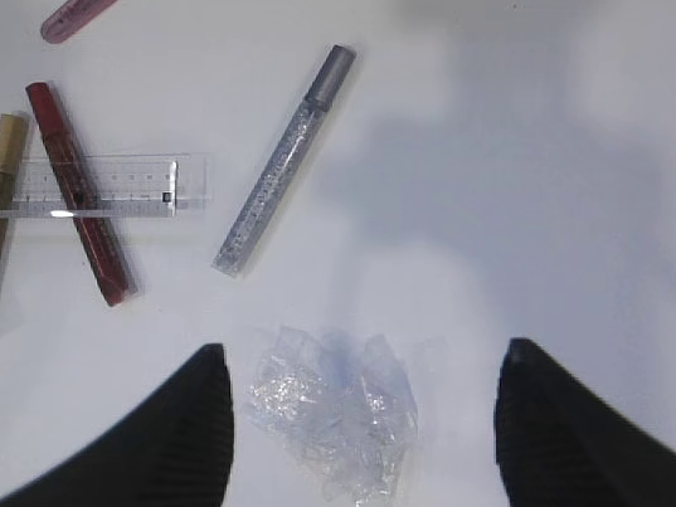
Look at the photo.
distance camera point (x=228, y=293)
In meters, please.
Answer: Roughly 0.326 meters.
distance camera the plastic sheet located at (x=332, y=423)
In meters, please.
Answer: Roughly 0.311 meters.
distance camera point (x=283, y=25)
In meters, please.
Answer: Roughly 0.324 meters.
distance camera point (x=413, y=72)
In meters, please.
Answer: Roughly 0.308 meters.
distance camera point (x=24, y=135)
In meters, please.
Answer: Roughly 0.354 meters.
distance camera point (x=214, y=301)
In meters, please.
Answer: Roughly 0.328 meters.
